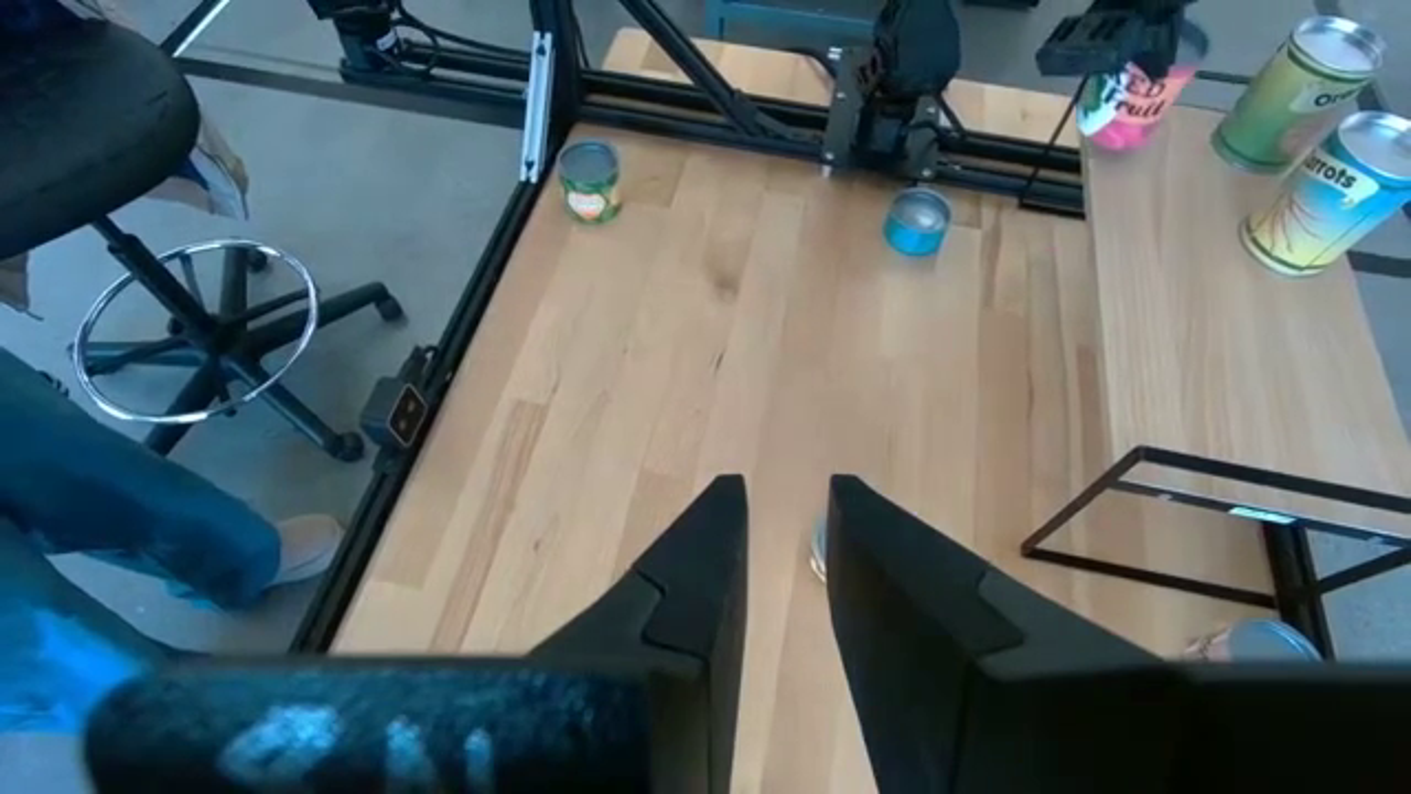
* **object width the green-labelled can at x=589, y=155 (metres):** 0.055
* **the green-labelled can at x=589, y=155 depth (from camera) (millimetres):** 724
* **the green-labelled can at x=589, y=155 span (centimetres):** 8.0
